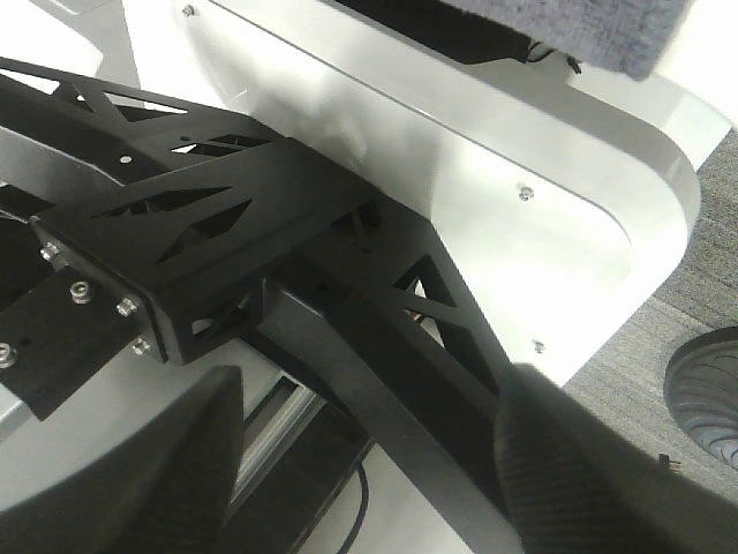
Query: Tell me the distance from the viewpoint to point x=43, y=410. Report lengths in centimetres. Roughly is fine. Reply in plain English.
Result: 25 cm, roughly.
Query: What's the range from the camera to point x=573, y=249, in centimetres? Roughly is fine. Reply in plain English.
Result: I'd say 38 cm.
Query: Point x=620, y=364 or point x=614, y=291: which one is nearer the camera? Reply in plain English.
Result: Point x=614, y=291 is nearer.
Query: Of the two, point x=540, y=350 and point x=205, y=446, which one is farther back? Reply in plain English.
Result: The more distant is point x=540, y=350.
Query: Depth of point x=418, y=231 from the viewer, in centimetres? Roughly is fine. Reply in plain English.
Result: 41 cm, roughly.
